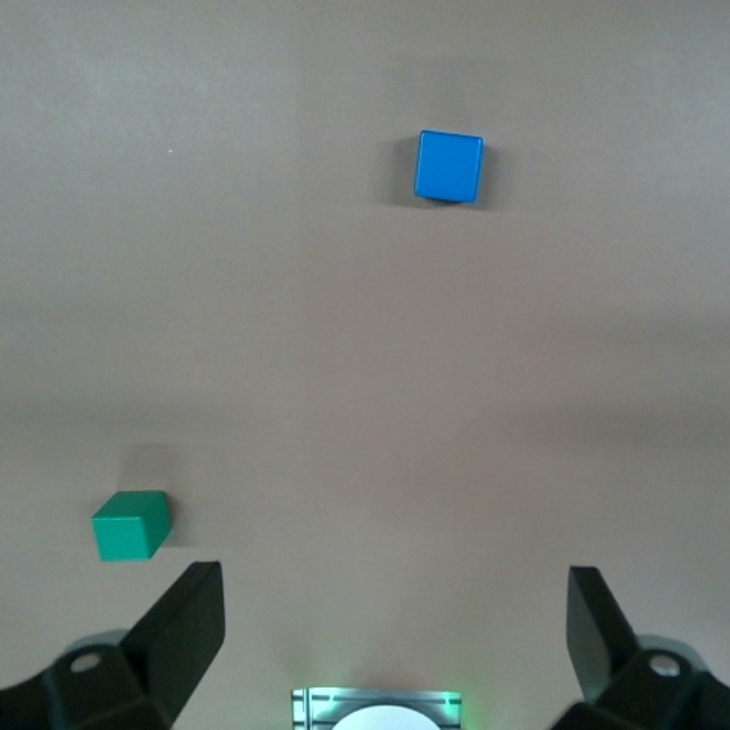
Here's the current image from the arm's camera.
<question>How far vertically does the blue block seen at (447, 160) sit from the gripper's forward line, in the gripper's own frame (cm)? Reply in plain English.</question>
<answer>Approximately 18.6 centimeters up.</answer>
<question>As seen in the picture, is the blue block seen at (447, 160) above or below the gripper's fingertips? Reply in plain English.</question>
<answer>In the picture, the blue block seen at (447, 160) is above the gripper's fingertips.</answer>
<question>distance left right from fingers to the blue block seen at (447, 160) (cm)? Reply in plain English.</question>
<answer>About 2.0 centimeters to the right, I think.</answer>
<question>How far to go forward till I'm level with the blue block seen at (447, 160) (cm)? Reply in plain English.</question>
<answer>Still 31.8 centimeters.</answer>
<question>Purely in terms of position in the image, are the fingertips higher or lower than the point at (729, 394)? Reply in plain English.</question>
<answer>The fingertips are lower in the image.</answer>
